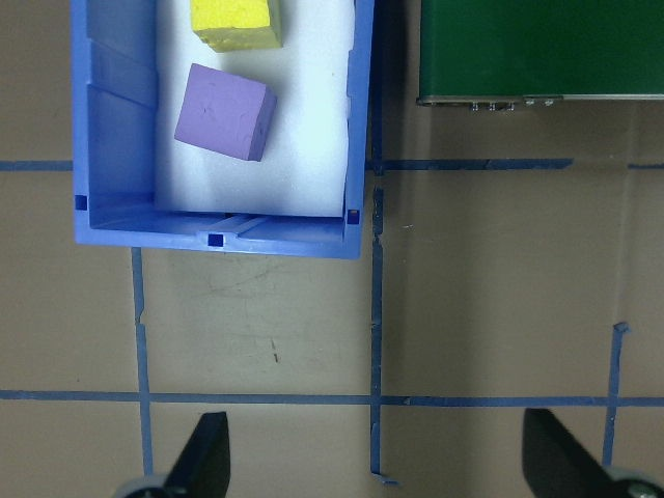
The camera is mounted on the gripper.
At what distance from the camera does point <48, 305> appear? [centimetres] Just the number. 49.9
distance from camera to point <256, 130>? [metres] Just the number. 0.387
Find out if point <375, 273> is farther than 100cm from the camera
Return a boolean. False
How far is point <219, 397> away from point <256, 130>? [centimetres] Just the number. 28.5
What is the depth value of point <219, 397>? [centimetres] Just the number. 50.5
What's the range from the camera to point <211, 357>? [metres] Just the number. 0.499
